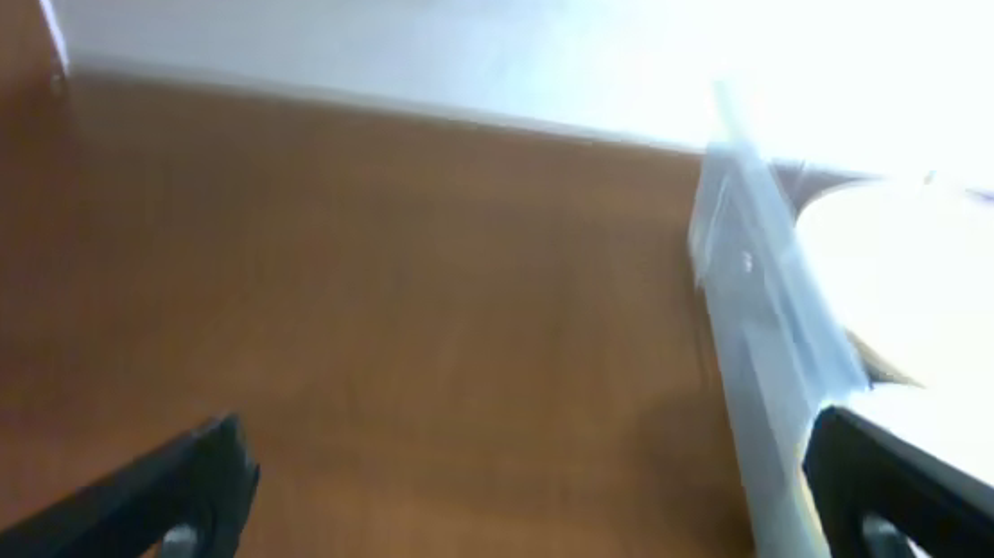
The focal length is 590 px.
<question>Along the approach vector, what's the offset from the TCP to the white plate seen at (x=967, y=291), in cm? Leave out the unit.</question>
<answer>26</answer>
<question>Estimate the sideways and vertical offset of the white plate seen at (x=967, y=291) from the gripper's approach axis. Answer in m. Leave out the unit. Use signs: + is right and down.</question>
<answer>0.29, 0.13</answer>
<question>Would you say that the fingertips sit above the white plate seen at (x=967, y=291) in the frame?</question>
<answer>no</answer>
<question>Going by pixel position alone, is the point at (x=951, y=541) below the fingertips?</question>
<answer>yes</answer>
